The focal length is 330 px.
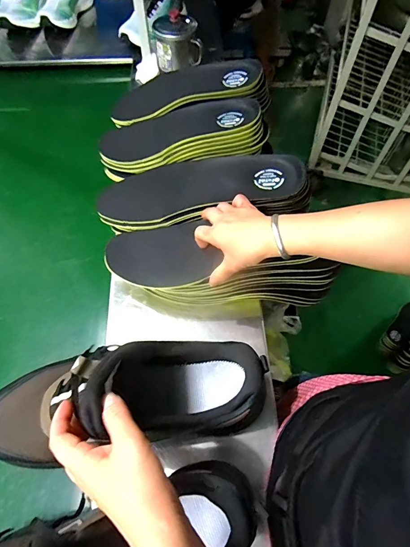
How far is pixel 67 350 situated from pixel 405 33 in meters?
1.334

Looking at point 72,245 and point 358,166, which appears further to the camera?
point 358,166

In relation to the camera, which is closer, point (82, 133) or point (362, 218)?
point (362, 218)

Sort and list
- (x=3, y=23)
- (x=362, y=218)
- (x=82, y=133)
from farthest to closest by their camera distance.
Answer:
1. (x=3, y=23)
2. (x=82, y=133)
3. (x=362, y=218)

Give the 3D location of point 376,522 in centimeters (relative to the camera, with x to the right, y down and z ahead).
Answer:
(10.1, 14.6, 19.4)

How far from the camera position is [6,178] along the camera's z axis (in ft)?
2.205

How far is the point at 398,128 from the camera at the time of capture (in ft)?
4.237

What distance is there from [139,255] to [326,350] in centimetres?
94.5

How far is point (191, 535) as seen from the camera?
0.772ft

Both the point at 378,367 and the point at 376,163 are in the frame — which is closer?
the point at 378,367

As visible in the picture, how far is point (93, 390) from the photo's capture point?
0.932 ft

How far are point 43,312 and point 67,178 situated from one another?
285mm

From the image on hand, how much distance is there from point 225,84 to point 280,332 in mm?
850

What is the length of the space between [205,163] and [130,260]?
18.5 cm

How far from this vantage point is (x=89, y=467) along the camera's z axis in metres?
0.243

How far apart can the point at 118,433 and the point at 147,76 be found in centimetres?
83.3

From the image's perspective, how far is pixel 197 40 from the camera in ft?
2.523

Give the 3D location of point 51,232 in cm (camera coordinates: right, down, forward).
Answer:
(-28.6, -7.6, 61.2)

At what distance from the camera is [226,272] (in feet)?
1.380

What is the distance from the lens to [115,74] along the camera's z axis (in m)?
0.878

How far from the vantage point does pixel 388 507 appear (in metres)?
0.189

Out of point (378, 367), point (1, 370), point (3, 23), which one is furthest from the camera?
point (378, 367)

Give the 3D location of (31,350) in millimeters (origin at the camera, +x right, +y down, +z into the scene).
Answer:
(-264, 117, 499)
